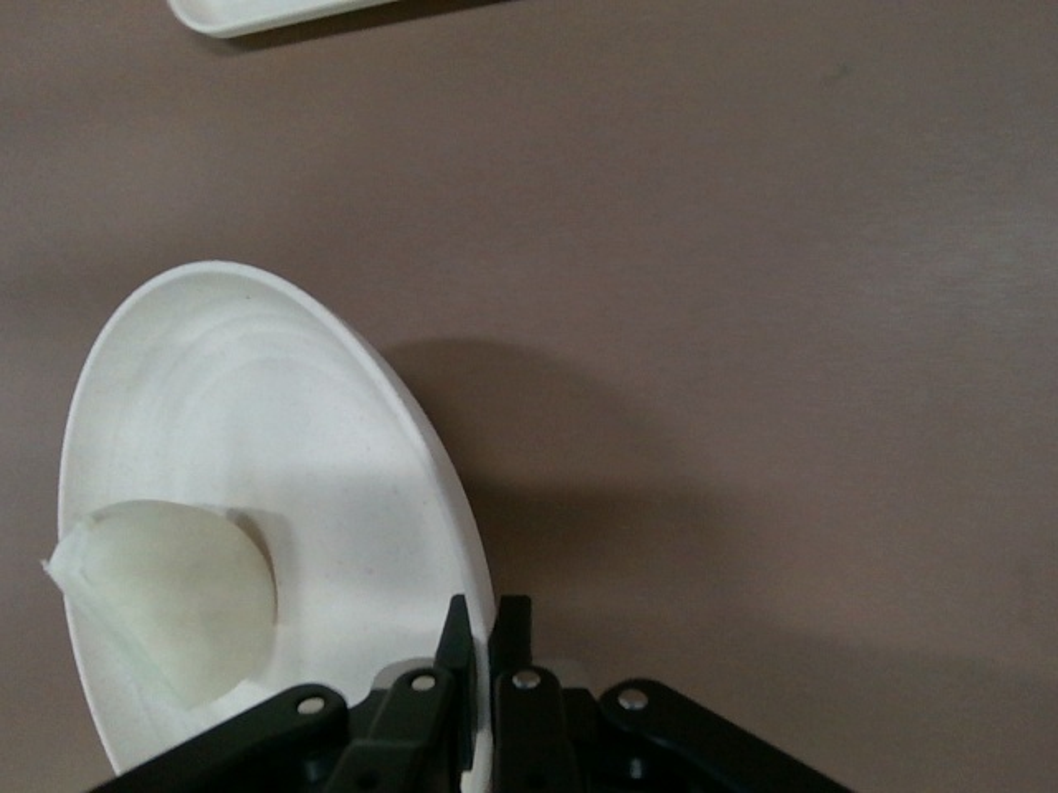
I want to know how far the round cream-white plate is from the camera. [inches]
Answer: Approximately 8.0 inches.
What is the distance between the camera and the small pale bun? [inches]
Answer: Approximately 7.3 inches.
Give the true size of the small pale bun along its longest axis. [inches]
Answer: Approximately 2.9 inches.
